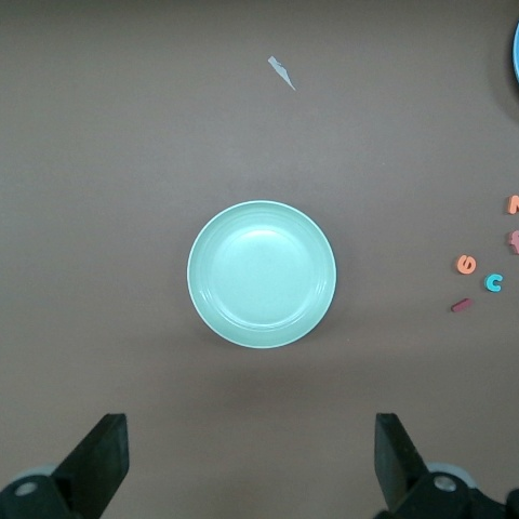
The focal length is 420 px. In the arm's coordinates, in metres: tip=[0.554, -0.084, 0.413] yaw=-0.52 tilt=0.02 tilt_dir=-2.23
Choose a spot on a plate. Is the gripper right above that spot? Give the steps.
Plate: at (262, 264)
Spot straight below the gripper: (272, 276)
Error right in the picture ≈ -0.014 m
Error up in the picture ≈ 0.017 m
Picture right, in the arm's axes = (cos(yaw), sin(yaw)) = (cos(-0.52), sin(-0.52)) = (0.868, -0.497)
Picture up, in the arm's axes = (-sin(yaw), cos(yaw)) = (0.497, 0.868)
Move = error right × picture right + error up × picture up = -0.014 × (0.868, -0.497) + 0.017 × (0.497, 0.868) = (-0.004, 0.022) m
New position = tip + move = (0.554, -0.084) + (-0.004, 0.022) = (0.550, -0.062) m
Length of the move = √((-0.004)² + 0.022²) = 0.022 m
Lined up (within 0.02 m)? 0.022 ≥ 0.02, so no
